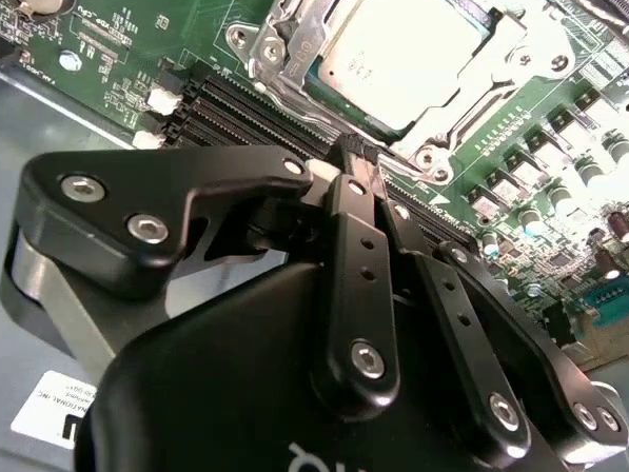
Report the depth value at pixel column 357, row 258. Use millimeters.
Around 92 millimeters.
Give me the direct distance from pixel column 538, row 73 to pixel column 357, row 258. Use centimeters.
Just about 10.3 centimeters.
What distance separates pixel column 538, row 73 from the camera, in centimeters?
Pixel column 538, row 73 sits about 14.1 centimeters away.
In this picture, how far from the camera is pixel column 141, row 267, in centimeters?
It's 7.0 centimeters away.
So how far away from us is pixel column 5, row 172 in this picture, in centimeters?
14.3 centimeters, roughly.
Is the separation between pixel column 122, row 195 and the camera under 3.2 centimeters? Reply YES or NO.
NO
